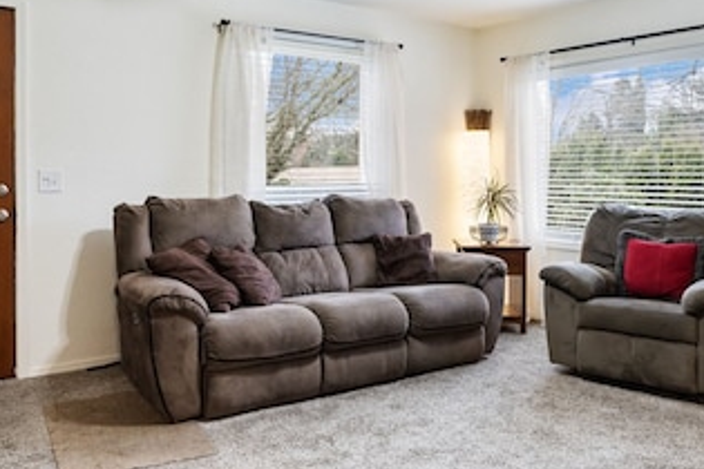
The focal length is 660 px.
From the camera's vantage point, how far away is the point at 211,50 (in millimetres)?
4301

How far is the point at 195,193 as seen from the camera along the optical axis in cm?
431

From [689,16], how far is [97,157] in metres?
3.89

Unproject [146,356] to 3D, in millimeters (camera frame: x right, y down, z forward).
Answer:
(-994, 574, 3201)

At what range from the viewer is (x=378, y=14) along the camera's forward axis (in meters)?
5.09

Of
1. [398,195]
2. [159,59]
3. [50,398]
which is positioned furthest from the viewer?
[398,195]

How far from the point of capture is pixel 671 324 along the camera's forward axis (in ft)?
11.6

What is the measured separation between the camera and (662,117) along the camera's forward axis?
4.52 m

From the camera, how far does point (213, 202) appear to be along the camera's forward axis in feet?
13.1

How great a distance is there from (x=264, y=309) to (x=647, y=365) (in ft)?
6.66

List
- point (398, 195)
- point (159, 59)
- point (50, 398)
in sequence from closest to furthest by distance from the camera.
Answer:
point (50, 398) < point (159, 59) < point (398, 195)

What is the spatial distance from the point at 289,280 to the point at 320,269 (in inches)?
9.6

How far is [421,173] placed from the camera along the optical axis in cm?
547

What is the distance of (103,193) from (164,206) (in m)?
0.46

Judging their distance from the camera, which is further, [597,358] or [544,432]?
[597,358]

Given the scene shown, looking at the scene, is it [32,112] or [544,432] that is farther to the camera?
[32,112]

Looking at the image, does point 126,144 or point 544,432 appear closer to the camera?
point 544,432

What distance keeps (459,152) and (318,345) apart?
2759mm

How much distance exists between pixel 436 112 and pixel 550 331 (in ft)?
7.40

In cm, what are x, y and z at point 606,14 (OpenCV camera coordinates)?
(183, -160, 475)

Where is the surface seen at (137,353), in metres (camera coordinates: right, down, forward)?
(-1.10, 0.60, 3.38)

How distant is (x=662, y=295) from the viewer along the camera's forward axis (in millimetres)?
3862

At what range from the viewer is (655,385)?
3665 mm
